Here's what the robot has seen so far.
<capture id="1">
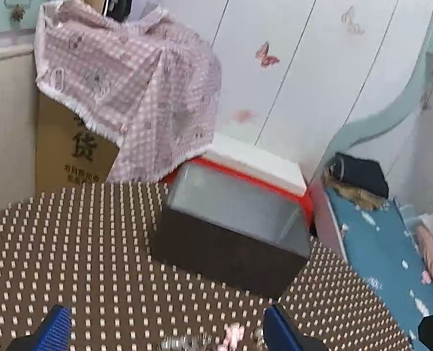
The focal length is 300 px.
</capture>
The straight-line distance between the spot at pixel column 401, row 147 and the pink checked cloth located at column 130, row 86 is 1.520 m.
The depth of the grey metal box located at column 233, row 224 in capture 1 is 0.258 m.
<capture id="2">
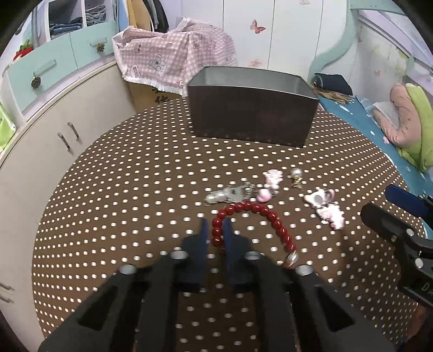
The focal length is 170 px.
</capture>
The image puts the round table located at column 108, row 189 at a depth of 0.158 m.
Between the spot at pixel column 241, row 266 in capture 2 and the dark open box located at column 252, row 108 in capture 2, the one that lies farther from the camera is the dark open box located at column 252, row 108 in capture 2.
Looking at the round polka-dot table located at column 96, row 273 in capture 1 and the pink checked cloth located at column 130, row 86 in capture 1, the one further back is the pink checked cloth.
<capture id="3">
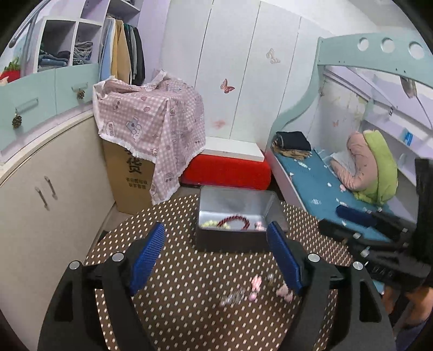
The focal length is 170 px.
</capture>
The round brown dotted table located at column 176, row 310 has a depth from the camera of 0.173 m.
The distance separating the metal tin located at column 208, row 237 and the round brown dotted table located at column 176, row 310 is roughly 0.121 m.
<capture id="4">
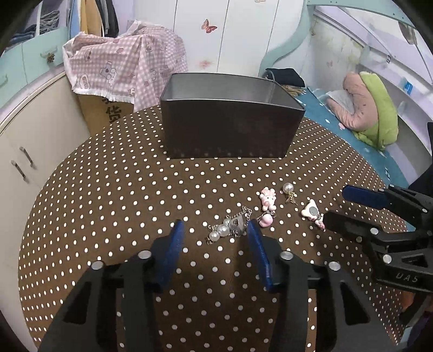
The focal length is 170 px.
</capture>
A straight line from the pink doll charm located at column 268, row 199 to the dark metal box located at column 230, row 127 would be 0.076 m long.
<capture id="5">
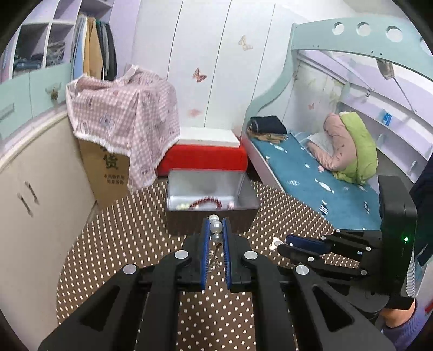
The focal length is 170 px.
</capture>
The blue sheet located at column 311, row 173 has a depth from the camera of 1.134 m.
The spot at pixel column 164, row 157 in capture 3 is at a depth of 0.775 m.
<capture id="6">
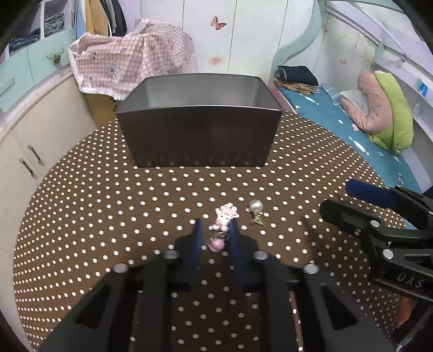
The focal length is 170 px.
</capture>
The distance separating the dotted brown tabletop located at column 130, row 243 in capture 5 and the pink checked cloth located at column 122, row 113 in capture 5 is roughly 0.663 m.
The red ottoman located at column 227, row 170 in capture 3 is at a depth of 1.387 m.
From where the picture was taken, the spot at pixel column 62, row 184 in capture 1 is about 1.070 m away.
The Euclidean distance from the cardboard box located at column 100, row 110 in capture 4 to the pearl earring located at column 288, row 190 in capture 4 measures 0.980 m.
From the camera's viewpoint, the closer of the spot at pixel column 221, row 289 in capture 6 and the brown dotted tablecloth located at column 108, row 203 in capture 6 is the spot at pixel column 221, row 289 in capture 6.
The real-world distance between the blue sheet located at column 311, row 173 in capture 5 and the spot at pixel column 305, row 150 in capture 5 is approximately 0.426 m.
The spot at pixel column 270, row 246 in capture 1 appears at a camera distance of 0.256 m.
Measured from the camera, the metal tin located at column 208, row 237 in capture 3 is 0.236 m away.
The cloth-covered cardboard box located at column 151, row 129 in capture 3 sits 0.734 m from the camera.
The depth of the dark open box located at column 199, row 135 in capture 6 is 0.140 m.
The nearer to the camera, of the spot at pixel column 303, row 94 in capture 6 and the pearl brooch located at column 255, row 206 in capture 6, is the pearl brooch located at column 255, row 206 in capture 6.
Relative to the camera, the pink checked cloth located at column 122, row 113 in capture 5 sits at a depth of 0.650 m.
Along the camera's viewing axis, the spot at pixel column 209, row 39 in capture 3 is 1.050 m out.
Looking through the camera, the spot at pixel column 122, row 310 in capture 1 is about 0.219 m away.
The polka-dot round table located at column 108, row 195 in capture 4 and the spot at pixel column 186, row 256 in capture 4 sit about 0.097 m from each other.
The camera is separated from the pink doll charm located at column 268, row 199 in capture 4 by 0.148 m.
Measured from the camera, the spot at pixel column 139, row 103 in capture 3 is 0.691 m away.
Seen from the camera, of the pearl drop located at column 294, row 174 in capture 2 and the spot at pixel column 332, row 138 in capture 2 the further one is the spot at pixel column 332, row 138 in capture 2.
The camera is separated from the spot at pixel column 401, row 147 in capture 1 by 1.527 m.
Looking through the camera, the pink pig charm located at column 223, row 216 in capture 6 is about 0.134 m away.
